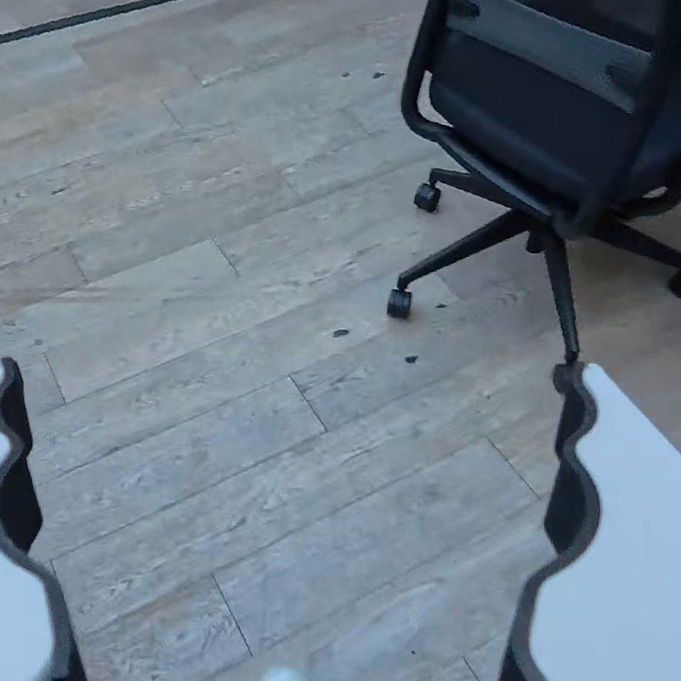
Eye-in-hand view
| measured depth of pixel (417, 504) | 1.3 m |
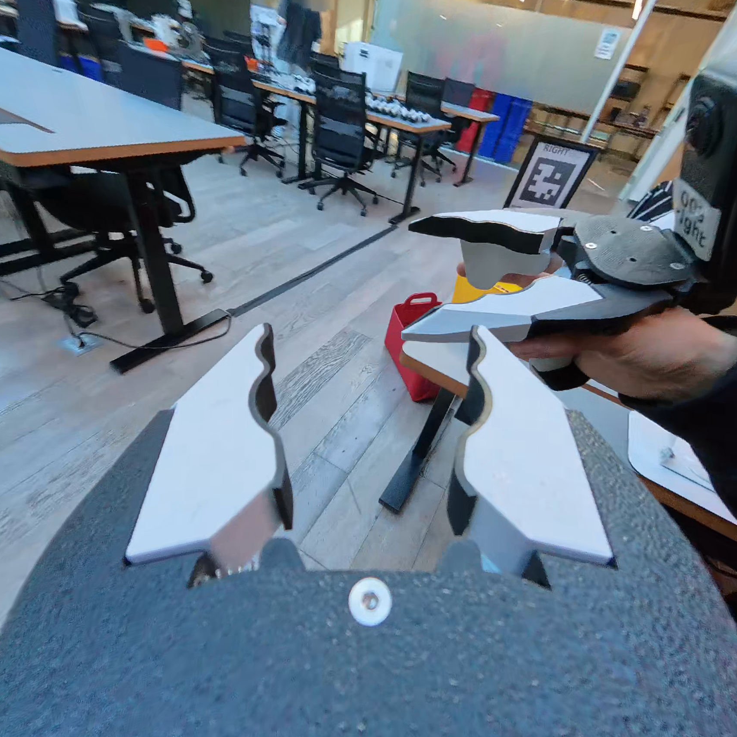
| measured depth of pixel (202, 197) | 2.9 m |
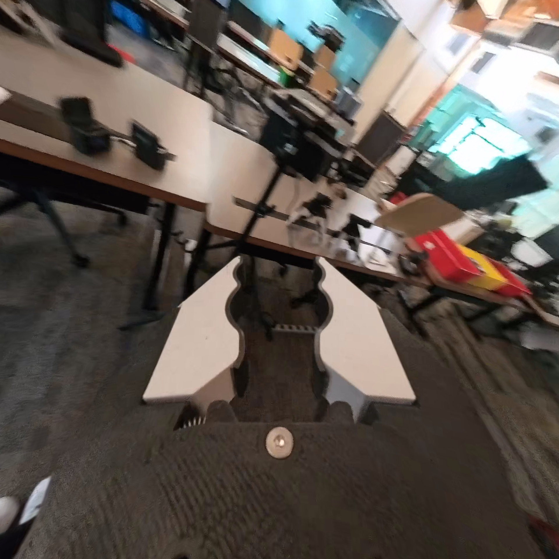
| measured depth of pixel (186, 43) | 3.1 m |
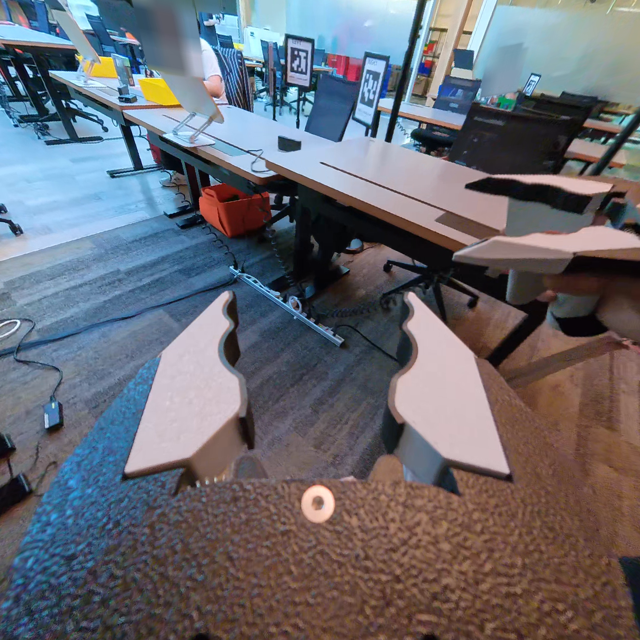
| measured depth of pixel (339, 159) | 1.1 m |
